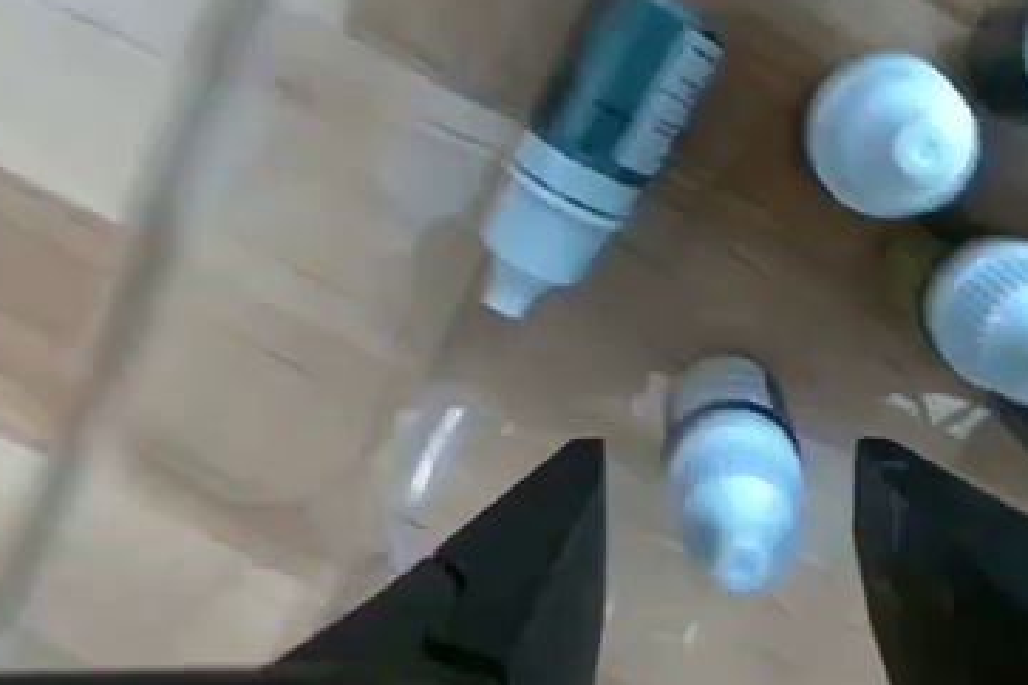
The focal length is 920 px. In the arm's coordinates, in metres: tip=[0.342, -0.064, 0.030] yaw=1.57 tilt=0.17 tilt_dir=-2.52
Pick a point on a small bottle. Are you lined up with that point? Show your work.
Small bottle: pixel (729, 462)
Spot straight below the gripper: (738, 473)
Gap right in the picture ≈ -0.001 m
Gap up in the picture ≈ 0.003 m
Picture right, in the arm's axes = (cos(yaw), sin(yaw)) = (cos(1.57), sin(1.57)) = (0.001, 1.000)
Picture up, in the arm's axes = (-sin(yaw), cos(yaw)) = (-1.000, 0.001)
Move = gap right · picture right + gap up · picture up = -0.001 · (0.001, 1.000) + 0.003 · (-1.000, 0.001) = (-0.003, -0.001) m
New position = tip + move = (0.342, -0.064) + (-0.003, -0.001) = (0.339, -0.065) m
Distance to move = √((-0.003)² + (-0.001)²) = 0.003 m
Lined up (within 0.02 m)? 0.003 < 0.02, so yes
